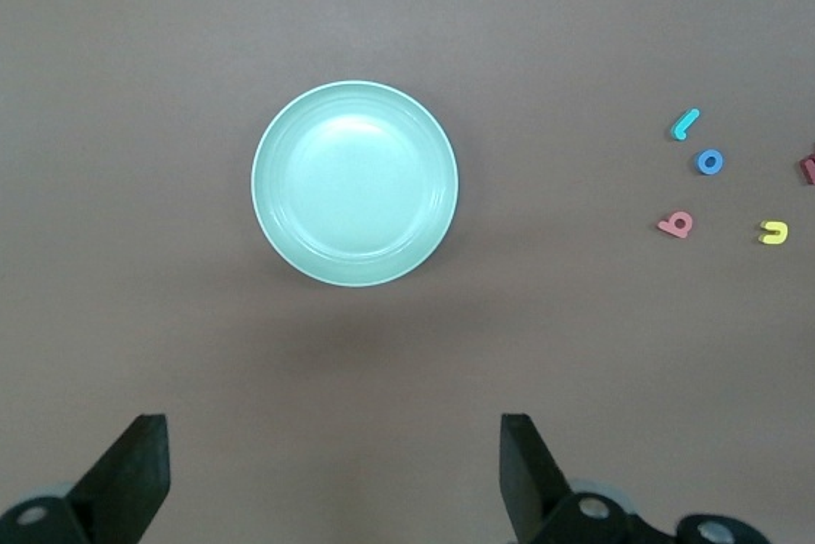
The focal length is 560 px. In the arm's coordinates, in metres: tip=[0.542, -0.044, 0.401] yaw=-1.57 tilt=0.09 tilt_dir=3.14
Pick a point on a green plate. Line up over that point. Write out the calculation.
Green plate: at (356, 167)
Spot straight below the gripper: (361, 202)
Offset right in the picture: about -0.005 m
Offset up in the picture: about 0.035 m
Picture right, in the arm's axes = (cos(yaw), sin(yaw)) = (cos(-1.57), sin(-1.57)) = (0.001, -1.000)
Picture up, in the arm's axes = (-sin(yaw), cos(yaw)) = (1.000, 0.001)
Move = offset right * picture right + offset up * picture up = -0.005 * (0.001, -1.000) + 0.035 * (1.000, 0.001) = (0.035, 0.005) m
New position = tip + move = (0.542, -0.044) + (0.035, 0.005) = (0.577, -0.039) m
Length of the move = sqrt(0.035^2 + 0.005^2) = 0.035 m
Lined up already (within 0.02 m)? 0.035 >= 0.02, so no
